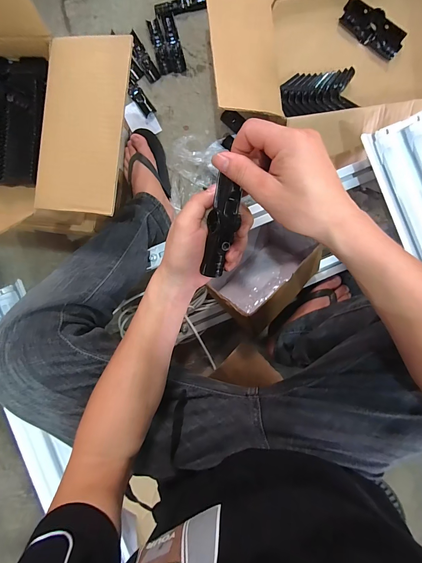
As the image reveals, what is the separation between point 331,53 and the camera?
55.8cm

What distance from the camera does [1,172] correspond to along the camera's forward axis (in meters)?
0.464

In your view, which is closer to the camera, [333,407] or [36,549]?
[36,549]

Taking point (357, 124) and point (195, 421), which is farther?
point (357, 124)

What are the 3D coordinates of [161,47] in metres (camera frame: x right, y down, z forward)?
(-0.120, -0.564, 0.647)

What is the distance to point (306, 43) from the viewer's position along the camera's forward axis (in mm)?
556

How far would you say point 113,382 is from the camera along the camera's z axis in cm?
32.9

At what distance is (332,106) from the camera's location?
1.758ft

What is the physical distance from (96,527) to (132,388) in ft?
0.380

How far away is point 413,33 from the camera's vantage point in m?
0.542

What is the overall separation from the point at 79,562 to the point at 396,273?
322 mm

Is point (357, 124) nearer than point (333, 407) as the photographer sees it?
No

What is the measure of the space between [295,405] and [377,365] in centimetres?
11.8

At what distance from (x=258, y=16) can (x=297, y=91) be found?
0.491 feet

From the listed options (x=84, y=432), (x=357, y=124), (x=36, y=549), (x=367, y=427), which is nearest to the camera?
(x=36, y=549)

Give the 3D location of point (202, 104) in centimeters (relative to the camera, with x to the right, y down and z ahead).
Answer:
(-2.2, -42.7, 66.1)

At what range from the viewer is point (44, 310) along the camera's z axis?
1.204ft

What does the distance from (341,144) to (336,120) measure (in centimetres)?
4.4

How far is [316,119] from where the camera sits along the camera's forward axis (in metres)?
0.519

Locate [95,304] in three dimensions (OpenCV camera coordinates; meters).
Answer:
(-0.167, 0.032, 0.412)

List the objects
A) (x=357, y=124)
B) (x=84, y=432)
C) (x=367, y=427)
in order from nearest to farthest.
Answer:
(x=84, y=432) < (x=367, y=427) < (x=357, y=124)

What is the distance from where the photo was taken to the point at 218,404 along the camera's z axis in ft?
1.375

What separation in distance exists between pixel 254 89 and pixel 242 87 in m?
0.026
